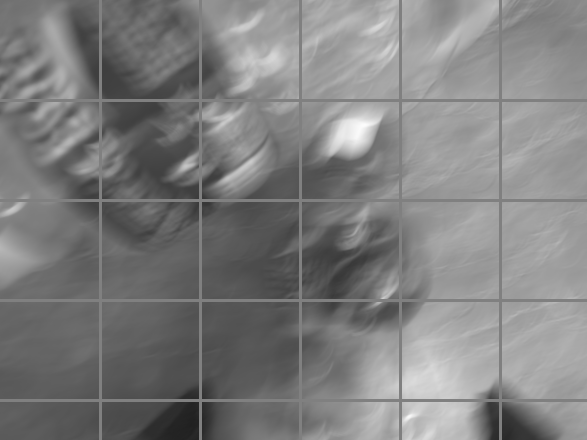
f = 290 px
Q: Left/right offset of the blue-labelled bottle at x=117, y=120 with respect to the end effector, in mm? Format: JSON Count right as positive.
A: {"right_mm": -51}
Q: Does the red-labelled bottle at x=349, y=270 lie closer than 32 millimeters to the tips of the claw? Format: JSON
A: {"estimate": false}
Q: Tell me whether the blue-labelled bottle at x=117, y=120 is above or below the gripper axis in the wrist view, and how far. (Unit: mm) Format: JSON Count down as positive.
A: {"down_mm": -81}
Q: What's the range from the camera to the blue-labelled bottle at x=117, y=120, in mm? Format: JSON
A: {"estimate_mm": 69}
